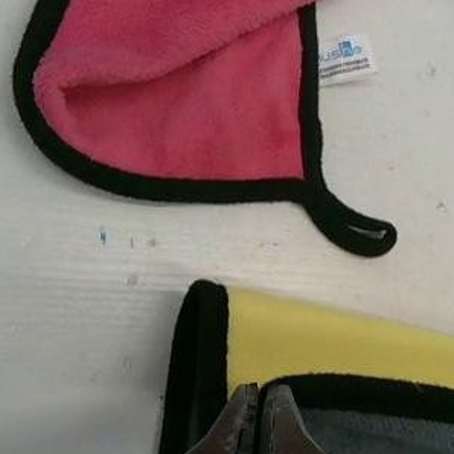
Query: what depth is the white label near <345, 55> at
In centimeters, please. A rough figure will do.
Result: about 26cm
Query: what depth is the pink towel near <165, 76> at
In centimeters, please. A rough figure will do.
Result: about 22cm
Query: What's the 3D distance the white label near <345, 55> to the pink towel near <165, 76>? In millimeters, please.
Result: about 85mm
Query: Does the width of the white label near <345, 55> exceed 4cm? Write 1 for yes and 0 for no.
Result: 0
